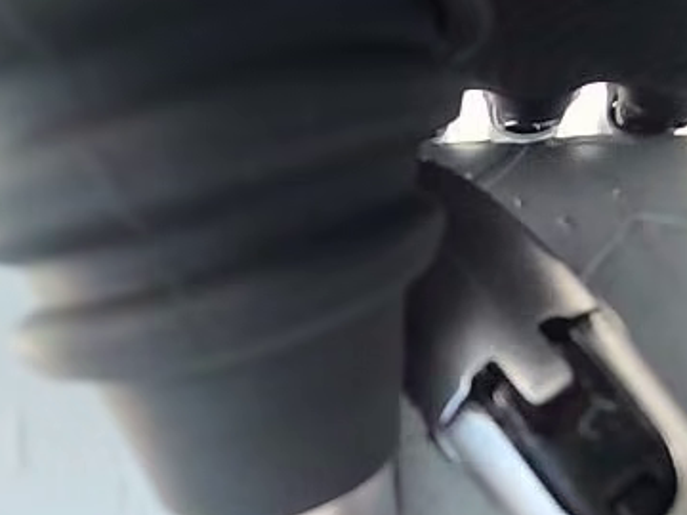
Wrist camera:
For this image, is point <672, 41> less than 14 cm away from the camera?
Yes

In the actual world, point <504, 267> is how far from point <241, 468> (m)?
Approximately 0.037 m

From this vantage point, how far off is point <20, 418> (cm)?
Approximately 8.4 cm

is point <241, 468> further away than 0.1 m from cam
No

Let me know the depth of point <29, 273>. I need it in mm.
Approximately 55 mm

